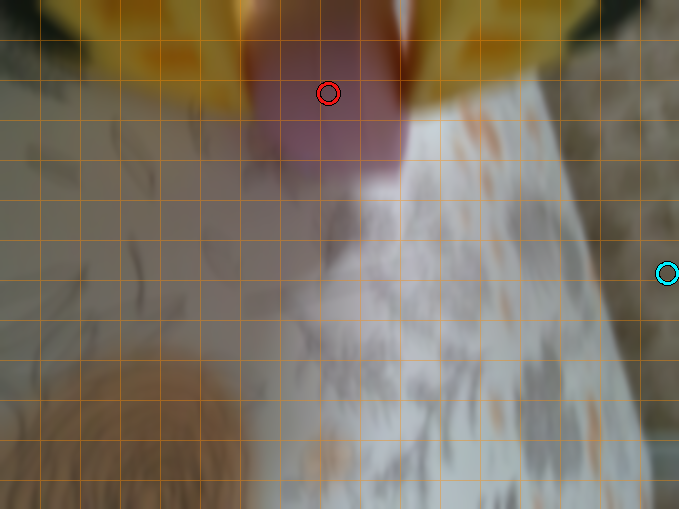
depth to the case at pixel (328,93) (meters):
0.077
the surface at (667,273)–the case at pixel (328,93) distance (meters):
0.679
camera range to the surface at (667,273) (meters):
0.570
